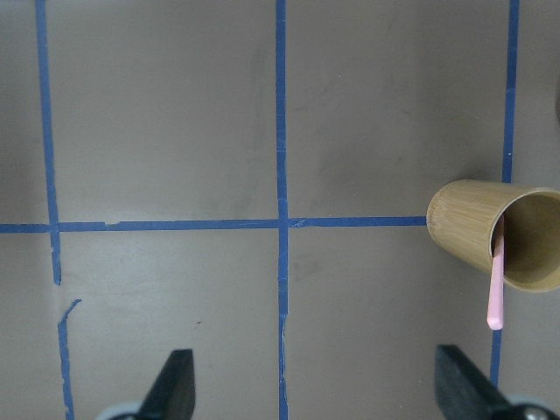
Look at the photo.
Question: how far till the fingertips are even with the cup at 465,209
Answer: ~7.7 in

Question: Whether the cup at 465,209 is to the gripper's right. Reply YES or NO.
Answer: YES

